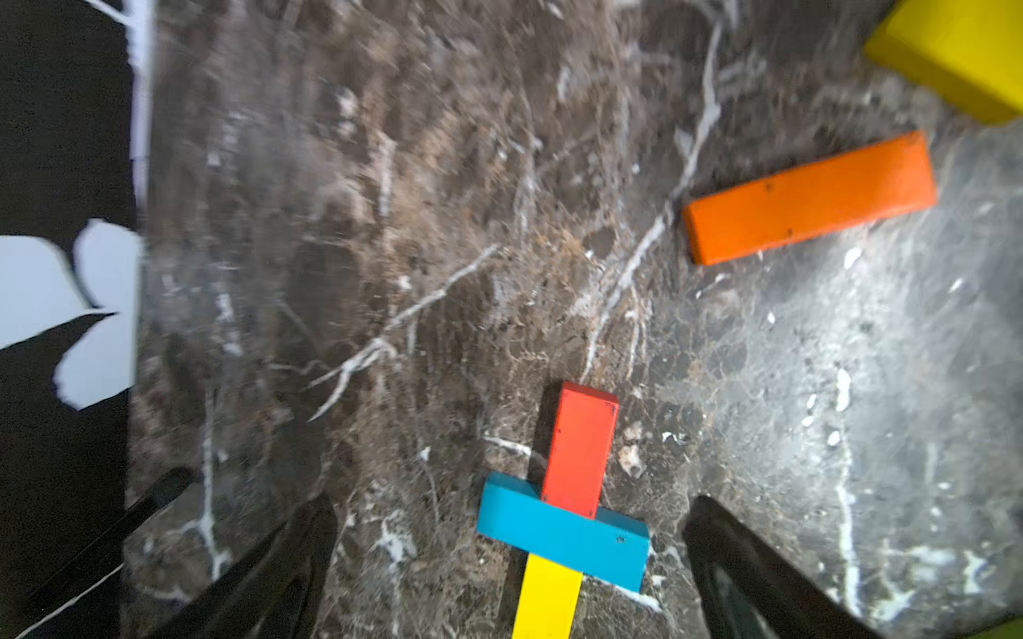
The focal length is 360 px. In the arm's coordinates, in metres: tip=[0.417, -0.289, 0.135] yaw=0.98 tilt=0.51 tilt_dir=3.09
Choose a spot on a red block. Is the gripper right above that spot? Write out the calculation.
Red block: pixel (587, 409)
Where the gripper would land: (556, 397)
Error right in the image ≈ 0.019 m
Error up in the image ≈ -0.001 m
Image right, in the arm's axes = (cos(yaw), sin(yaw)) = (cos(0.98), sin(0.98)) = (0.557, 0.830)
Image up, in the arm's axes = (-sin(yaw), cos(yaw)) = (-0.830, 0.557)
Move = error right × image right + error up × image up = 0.019 × (0.557, 0.830) + (-0.001) × (-0.830, 0.557) = (0.011, 0.015) m
Target = tip + move = (0.417, -0.289) + (0.011, 0.015) = (0.428, -0.274) m
Distance to move = √(0.011² + 0.015²) = 0.019 m
Lined up (within 0.02 m)? 0.019 < 0.02, so yes
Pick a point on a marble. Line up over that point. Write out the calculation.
Marble: pixel (424, 174)
Where the gripper would land: (556, 397)
Error right in the image ≈ -0.078 m
Error up in the image ≈ 0.121 m
Image right, in the arm's axes = (cos(yaw), sin(yaw)) = (cos(0.98), sin(0.98)) = (0.557, 0.830)
Image up, in the arm's axes = (-sin(yaw), cos(yaw)) = (-0.830, 0.557)
Move = error right × image right + error up × image up = -0.078 × (0.557, 0.830) + 0.121 × (-0.830, 0.557) = (-0.144, 0.003) m
Target = tip + move = (0.417, -0.289) + (-0.144, 0.003) = (0.273, -0.286) m
Distance to move = √((-0.144)² + 0.003²) = 0.144 m
Lined up before moving (within 0.02 m)? 0.144 ≥ 0.02, so no
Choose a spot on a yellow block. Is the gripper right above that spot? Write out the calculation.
Yellow block: pixel (549, 597)
Where the gripper would land: (556, 397)
Error right in the image ≈ -0.002 m
Error up in the image ≈ -0.103 m
Image right, in the arm's axes = (cos(yaw), sin(yaw)) = (cos(0.98), sin(0.98)) = (0.557, 0.830)
Image up, in the arm's axes = (-sin(yaw), cos(yaw)) = (-0.830, 0.557)
Move = error right × image right + error up × image up = -0.002 × (0.557, 0.830) + (-0.103) × (-0.830, 0.557) = (0.084, -0.059) m
Target = tip + move = (0.417, -0.289) + (0.084, -0.059) = (0.501, -0.348) m
Distance to move = √(0.084² + (-0.059)²) = 0.103 m
Lined up (within 0.02 m)? 0.103 ≥ 0.02, so no
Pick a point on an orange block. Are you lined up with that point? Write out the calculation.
Orange block: pixel (875, 182)
Where the gripper would land: (556, 397)
Error right in the image ≈ 0.135 m
Error up in the image ≈ 0.097 m
Image right, in the arm's axes = (cos(yaw), sin(yaw)) = (cos(0.98), sin(0.98)) = (0.557, 0.830)
Image up, in the arm's axes = (-sin(yaw), cos(yaw)) = (-0.830, 0.557)
Move = error right × image right + error up × image up = 0.135 × (0.557, 0.830) + 0.097 × (-0.830, 0.557) = (-0.005, 0.166) m
Target = tip + move = (0.417, -0.289) + (-0.005, 0.166) = (0.412, -0.123) m
Distance to move = √((-0.005)² + 0.166²) = 0.166 m
Lined up (within 0.02 m)? 0.166 ≥ 0.02, so no
